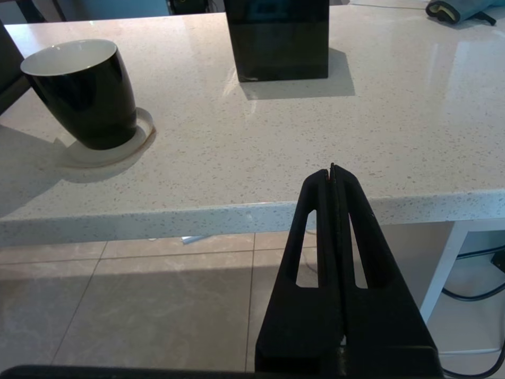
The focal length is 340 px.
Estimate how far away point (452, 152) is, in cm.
34.5
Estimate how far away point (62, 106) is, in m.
0.33
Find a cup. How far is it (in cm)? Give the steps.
Position in the image: (85, 96)
Edges: (64, 42), (101, 150)
Size in the image = √((101 − 64)² + (150 − 42)²) = 114 px
Physical size ≈ 11.9 cm
Distance = focal length × physical size ÷ size in the image = 340 × 11.9 ÷ 114 = 35.5 cm
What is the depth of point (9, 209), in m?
0.31
